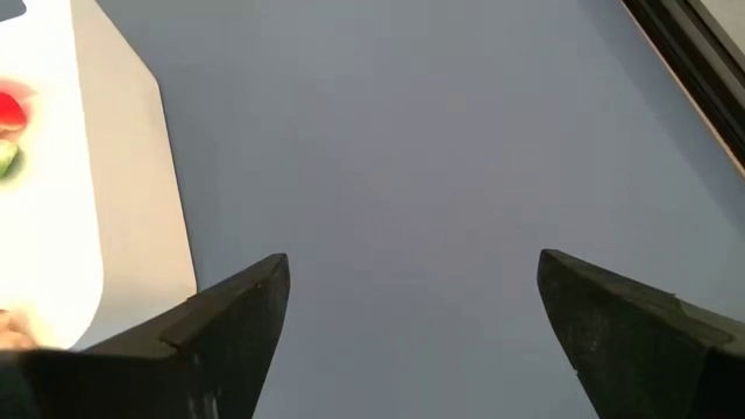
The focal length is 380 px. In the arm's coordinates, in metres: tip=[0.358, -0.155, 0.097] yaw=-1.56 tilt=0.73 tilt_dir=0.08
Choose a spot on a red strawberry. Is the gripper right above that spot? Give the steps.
Red strawberry: at (14, 121)
Where the gripper would land: (404, 308)
Gap right in the image ≈ -0.237 m
Gap up in the image ≈ 0.111 m
Image right, in the arm's axes = (cos(yaw), sin(yaw)) = (cos(-1.56), sin(-1.56)) = (0.011, -1.000)
Image up, in the arm's axes = (-sin(yaw), cos(yaw)) = (1.000, 0.011)
Move = gap right * image right + gap up * image up = -0.237 * (0.011, -1.000) + 0.111 * (1.000, 0.011) = (0.108, 0.238) m
Goal = tip + move = (0.358, -0.155) + (0.108, 0.238) = (0.466, 0.083) m
Length of the move = sqrt(0.108^2 + 0.238^2) = 0.261 m
Lined up (within 0.02 m)? 0.261 >= 0.02, so no
